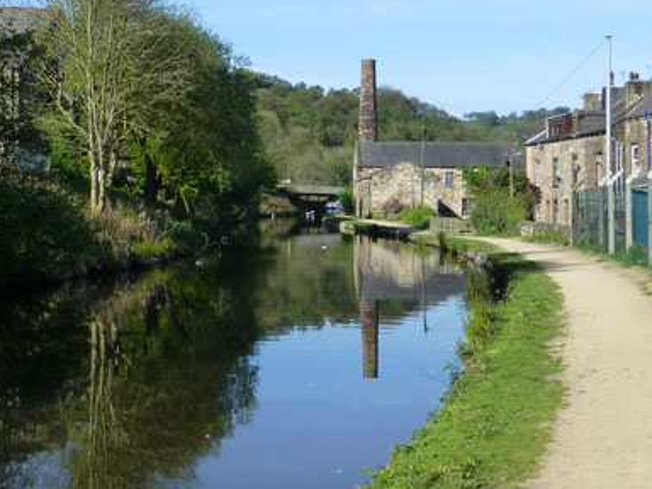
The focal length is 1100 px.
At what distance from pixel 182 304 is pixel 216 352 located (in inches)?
279

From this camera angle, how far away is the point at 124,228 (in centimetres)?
3377

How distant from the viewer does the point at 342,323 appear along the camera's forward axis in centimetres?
2233

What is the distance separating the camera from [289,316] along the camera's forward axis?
23432 millimetres

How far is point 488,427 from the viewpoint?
974 centimetres

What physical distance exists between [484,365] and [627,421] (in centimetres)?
393

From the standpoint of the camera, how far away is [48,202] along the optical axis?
952 inches

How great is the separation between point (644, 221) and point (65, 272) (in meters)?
14.7

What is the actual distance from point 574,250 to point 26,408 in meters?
26.9

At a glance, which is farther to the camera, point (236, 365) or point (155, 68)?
point (155, 68)

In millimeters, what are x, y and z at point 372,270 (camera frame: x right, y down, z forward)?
(1538, 860, 36702)

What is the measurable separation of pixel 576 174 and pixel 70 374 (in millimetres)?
36984

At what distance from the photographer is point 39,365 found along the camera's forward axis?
16.1 metres

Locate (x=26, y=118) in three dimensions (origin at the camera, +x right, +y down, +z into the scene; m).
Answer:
(-6.26, -2.64, 22.65)

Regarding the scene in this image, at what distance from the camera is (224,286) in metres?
30.1

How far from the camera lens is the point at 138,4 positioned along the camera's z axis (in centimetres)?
3713

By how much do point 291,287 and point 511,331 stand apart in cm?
1468

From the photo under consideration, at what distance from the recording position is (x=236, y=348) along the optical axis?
18363 millimetres

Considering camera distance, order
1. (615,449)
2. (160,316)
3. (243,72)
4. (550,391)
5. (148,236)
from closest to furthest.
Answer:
(615,449), (550,391), (160,316), (148,236), (243,72)

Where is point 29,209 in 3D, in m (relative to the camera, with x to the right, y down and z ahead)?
(-6.32, -0.74, 23.24)

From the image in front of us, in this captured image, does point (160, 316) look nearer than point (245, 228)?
Yes

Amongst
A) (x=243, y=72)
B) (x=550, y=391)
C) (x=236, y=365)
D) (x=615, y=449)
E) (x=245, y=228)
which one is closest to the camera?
(x=615, y=449)

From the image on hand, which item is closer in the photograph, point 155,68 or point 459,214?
point 155,68
